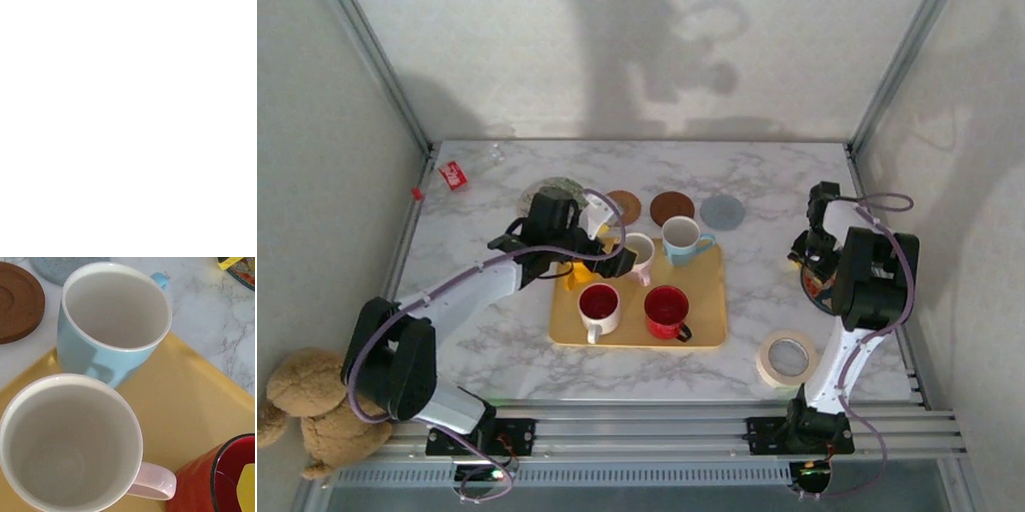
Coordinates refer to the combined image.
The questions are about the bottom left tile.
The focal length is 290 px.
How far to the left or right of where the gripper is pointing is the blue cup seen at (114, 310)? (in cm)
1.7 centimetres to the right
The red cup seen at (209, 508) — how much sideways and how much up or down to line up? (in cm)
7.3 centimetres to the right and 8.2 centimetres down
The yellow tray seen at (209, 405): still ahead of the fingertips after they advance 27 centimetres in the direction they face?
no
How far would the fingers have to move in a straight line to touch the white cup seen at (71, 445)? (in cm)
about 15.9 centimetres
